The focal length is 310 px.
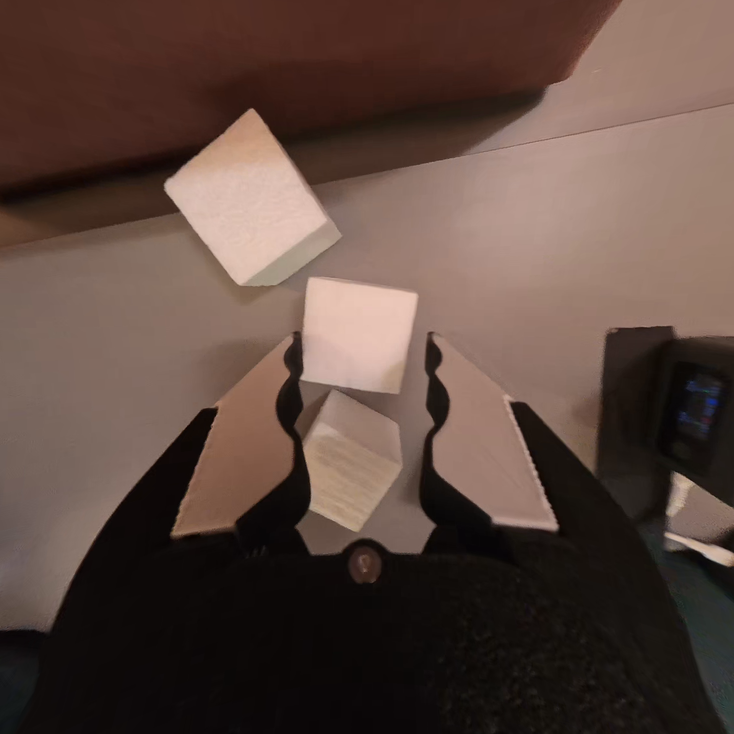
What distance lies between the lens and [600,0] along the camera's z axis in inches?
4.45

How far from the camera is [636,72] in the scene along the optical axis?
18.0cm

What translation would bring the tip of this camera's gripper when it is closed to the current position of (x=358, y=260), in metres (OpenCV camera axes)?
(-0.005, -0.048, 0.027)

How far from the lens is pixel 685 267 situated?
0.561 feet

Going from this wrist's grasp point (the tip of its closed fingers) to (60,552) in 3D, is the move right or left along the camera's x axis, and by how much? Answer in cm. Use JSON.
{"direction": "left", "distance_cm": 24.9}

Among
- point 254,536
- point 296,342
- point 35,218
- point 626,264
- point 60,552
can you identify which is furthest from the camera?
point 60,552

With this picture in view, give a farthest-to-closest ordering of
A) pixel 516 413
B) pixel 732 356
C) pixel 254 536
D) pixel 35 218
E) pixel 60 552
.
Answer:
pixel 60 552 > pixel 35 218 > pixel 732 356 > pixel 516 413 > pixel 254 536

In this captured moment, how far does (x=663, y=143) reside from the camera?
6.17 inches

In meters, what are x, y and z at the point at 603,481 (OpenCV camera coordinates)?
(0.159, 0.077, 0.208)

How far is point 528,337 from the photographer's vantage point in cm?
18.6

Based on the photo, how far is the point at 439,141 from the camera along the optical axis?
0.193 m

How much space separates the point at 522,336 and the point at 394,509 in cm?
14.7

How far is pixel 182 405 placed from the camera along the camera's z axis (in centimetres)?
20.9

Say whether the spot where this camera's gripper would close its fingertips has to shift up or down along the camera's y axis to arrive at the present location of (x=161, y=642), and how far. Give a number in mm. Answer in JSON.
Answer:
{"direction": "down", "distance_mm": 52}

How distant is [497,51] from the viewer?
0.435 ft

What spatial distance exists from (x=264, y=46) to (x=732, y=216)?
0.239 m

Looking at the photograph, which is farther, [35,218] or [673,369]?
[35,218]

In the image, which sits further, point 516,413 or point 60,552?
point 60,552

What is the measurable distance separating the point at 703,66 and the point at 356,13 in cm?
21.8

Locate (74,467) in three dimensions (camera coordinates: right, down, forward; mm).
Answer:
(-216, 74, 227)

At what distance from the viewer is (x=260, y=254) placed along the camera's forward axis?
133mm

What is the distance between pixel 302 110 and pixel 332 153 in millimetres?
39

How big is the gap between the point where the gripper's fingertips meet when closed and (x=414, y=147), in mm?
134

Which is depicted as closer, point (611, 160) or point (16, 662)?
point (611, 160)

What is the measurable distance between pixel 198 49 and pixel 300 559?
16.2cm

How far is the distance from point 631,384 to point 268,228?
0.223m

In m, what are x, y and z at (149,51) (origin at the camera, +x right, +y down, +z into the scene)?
(-0.075, -0.108, 0.105)
